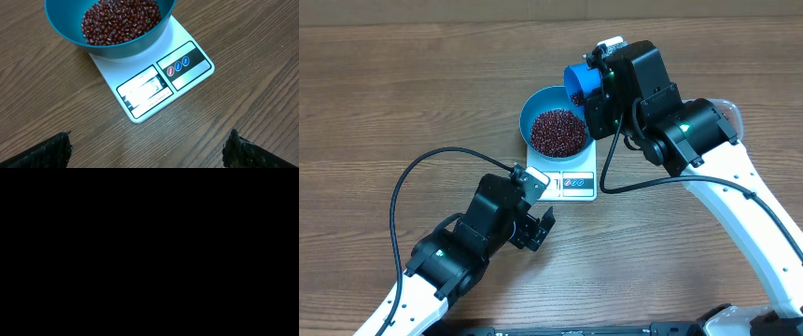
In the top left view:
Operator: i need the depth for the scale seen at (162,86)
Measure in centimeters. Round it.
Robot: 25 cm
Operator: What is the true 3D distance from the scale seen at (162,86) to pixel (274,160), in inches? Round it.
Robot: 7 in
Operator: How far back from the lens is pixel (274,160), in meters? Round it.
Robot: 0.06 m
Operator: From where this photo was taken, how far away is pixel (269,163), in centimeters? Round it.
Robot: 6 cm
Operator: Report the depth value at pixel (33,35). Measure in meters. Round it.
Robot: 0.32 m
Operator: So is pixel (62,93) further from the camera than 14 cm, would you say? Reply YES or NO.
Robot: YES
